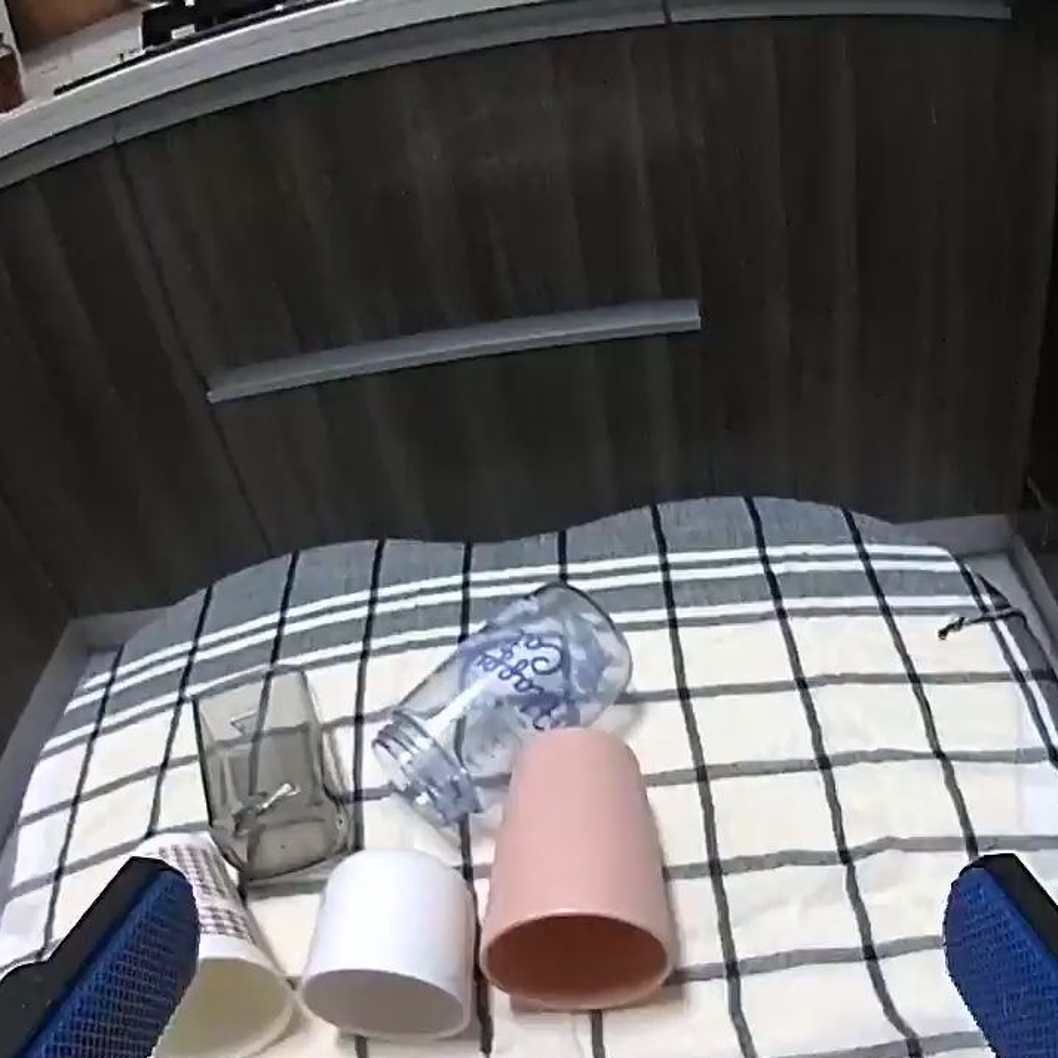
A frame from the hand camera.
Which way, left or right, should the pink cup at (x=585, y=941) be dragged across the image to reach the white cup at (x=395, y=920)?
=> left
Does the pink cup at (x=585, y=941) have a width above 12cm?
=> no
